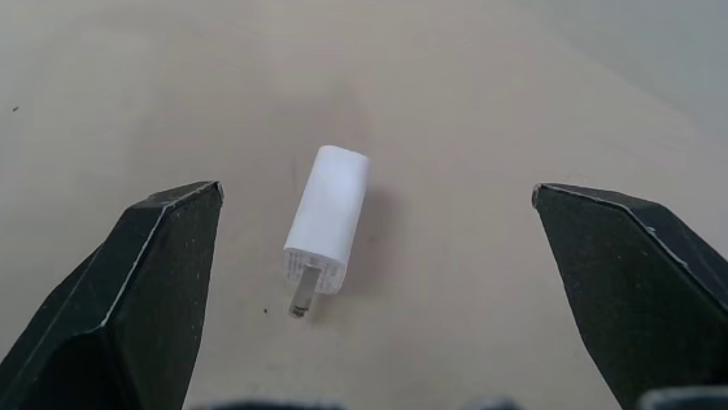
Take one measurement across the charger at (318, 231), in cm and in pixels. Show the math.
Real size ~ 1.9 cm
Endpoints: (292, 225), (352, 239)
Apparent size = sqrt((352 - 292)**2 + (239 - 225)**2) = 62 px
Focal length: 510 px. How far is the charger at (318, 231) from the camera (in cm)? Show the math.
Depth = focal length * real size / apparent size = 510 * 1.9 / 62 = 15.6 cm
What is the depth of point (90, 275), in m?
0.06
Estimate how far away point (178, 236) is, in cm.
7.9
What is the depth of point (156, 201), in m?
0.08
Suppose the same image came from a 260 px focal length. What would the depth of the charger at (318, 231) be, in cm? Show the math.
Depth = focal length * real size / apparent size = 260 * 1.9 / 62 = 8.0 cm
